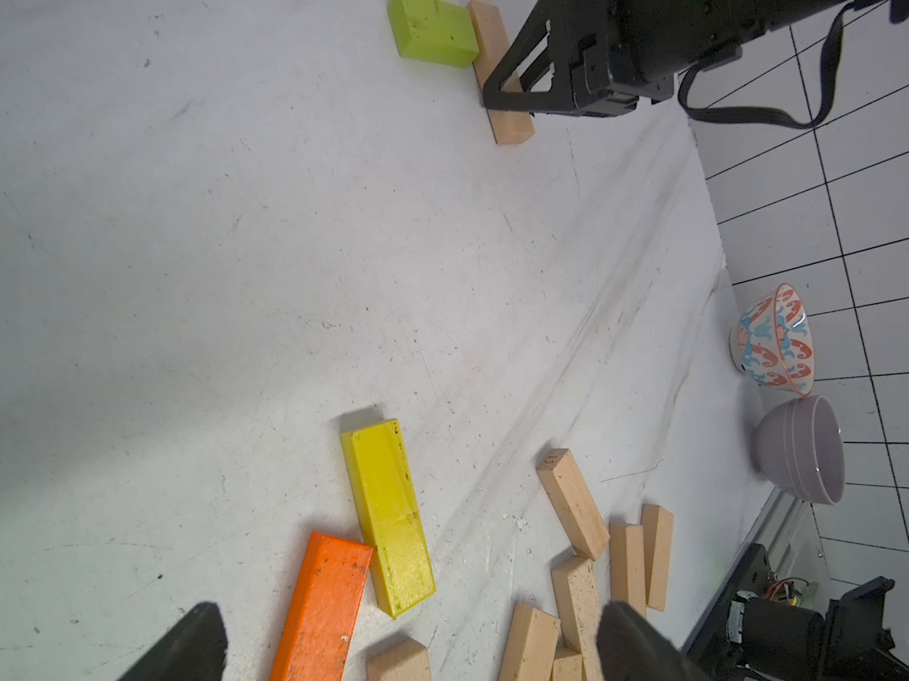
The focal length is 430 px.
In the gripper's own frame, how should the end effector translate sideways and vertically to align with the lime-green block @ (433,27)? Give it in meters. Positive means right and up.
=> 0.020, 0.153
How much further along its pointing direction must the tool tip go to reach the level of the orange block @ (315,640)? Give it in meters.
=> 0.057
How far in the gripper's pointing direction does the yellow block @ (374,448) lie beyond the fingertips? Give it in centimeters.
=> 11.5
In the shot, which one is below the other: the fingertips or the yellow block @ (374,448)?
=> The fingertips.
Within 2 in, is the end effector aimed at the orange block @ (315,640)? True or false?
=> False.
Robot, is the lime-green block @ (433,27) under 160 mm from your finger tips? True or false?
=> False.
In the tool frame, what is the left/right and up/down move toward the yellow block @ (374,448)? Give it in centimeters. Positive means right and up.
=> -1.3, -3.8
